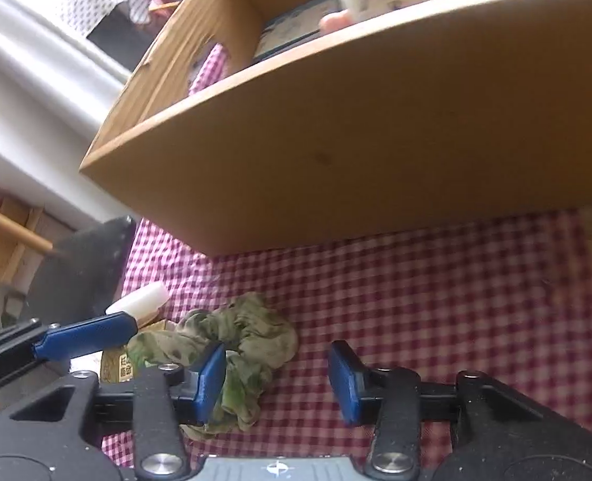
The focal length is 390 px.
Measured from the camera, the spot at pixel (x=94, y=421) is 73 millimetres away.
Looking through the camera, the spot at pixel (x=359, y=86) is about 122 millimetres away.
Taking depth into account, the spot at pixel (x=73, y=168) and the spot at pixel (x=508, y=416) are 1229 millimetres apart.
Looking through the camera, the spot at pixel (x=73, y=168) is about 1041 millimetres away.
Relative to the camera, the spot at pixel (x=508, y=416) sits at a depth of 72 millimetres.
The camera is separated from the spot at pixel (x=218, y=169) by 175 millimetres.
